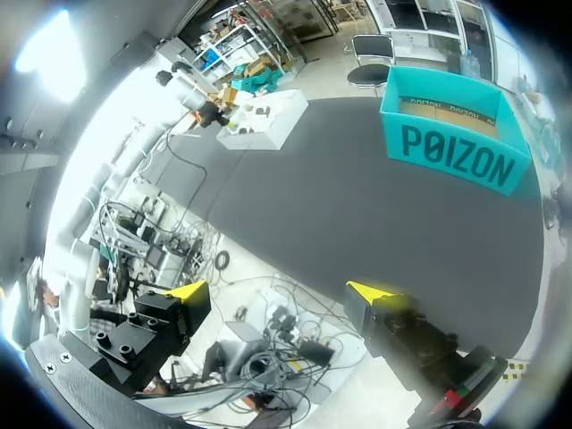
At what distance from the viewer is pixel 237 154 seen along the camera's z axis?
2.807ft

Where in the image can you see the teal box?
[456,147]

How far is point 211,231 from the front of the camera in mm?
1975

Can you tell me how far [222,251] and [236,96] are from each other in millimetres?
3088

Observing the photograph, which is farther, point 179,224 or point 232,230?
point 179,224

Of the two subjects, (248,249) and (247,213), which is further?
(247,213)

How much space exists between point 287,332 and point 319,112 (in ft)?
3.87

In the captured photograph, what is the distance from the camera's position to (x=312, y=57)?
280.7 cm

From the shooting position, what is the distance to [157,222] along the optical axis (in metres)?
3.00

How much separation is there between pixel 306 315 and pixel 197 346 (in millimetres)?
1323

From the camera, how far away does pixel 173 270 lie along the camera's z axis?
1.83 m

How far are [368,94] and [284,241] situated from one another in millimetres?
2137

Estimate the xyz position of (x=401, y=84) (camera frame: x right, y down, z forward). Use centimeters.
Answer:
(40.6, -44.0, 41.2)

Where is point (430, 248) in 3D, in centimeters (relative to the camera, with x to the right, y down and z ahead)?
(32.6, 6.8, 30.9)

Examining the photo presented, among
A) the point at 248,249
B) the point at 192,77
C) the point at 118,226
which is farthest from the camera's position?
the point at 192,77

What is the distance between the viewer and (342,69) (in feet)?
7.10

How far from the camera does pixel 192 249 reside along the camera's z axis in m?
1.96

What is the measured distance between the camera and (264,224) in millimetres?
580
